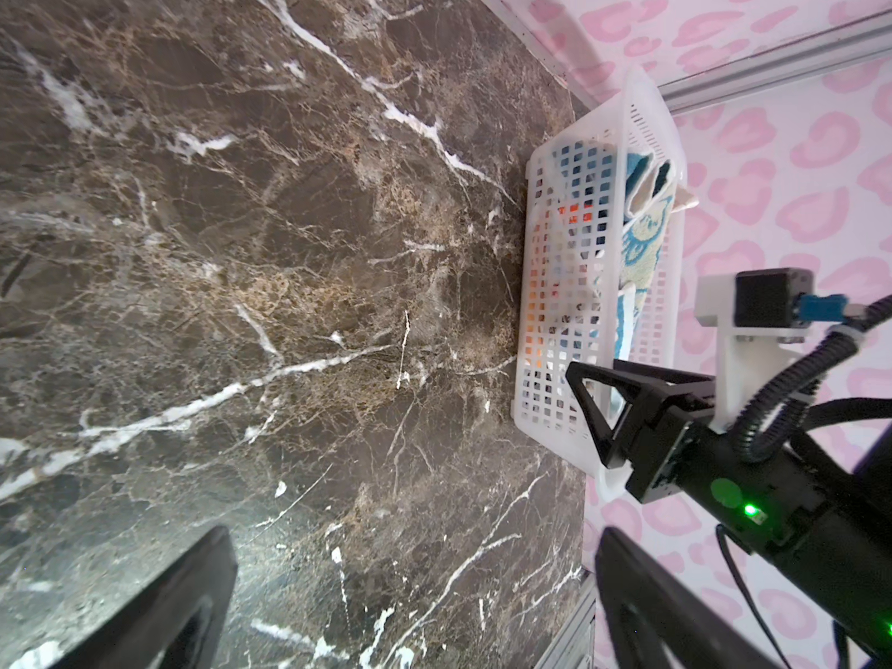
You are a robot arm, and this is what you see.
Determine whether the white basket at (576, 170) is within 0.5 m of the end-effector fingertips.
Yes.
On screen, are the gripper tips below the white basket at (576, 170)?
Yes.
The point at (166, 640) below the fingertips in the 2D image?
Yes.
